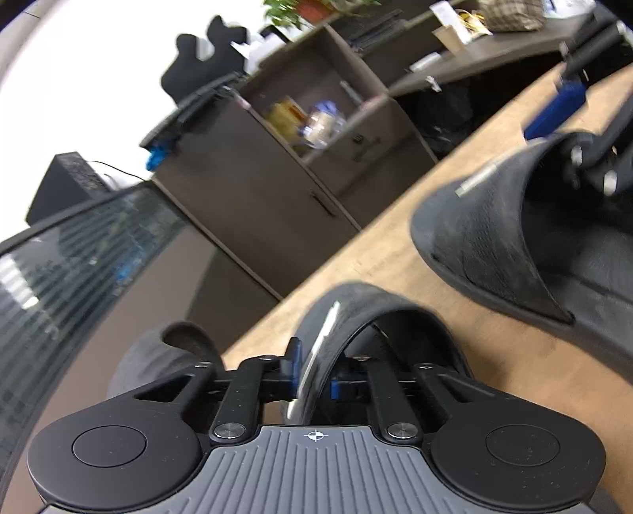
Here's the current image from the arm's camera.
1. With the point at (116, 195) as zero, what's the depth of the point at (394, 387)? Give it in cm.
-58.4
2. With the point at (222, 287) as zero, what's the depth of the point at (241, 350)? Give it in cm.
-49.0
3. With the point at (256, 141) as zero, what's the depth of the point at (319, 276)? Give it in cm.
-53.8
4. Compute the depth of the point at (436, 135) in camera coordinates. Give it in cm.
104.0
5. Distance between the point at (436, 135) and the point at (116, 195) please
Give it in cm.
116.7
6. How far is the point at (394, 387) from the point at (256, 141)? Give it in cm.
95.8
